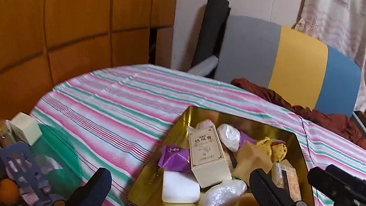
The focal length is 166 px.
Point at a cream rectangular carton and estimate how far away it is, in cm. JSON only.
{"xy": [208, 157], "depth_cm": 23.5}
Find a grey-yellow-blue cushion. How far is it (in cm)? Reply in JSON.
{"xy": [297, 61], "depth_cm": 82.2}
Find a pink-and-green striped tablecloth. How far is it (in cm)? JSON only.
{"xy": [116, 99], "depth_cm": 48.3}
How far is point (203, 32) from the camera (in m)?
1.118
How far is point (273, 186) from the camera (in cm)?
8.0
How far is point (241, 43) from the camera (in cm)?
96.2
